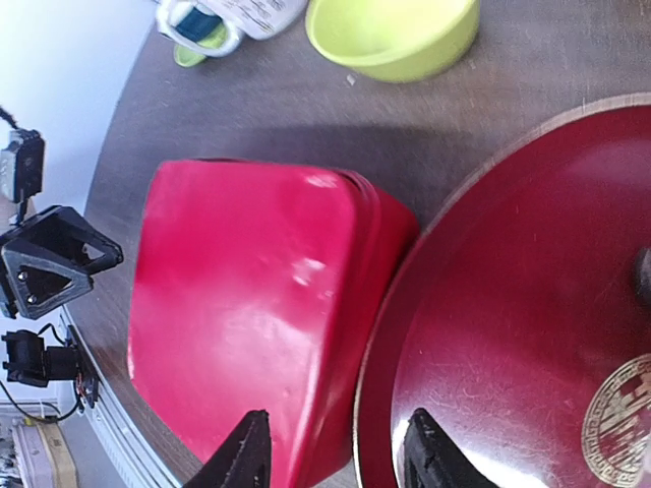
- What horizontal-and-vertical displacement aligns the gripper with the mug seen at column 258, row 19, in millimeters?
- Left by 69 millimeters, up by 167 millimeters.
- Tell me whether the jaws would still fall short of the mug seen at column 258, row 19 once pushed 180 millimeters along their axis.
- Yes.
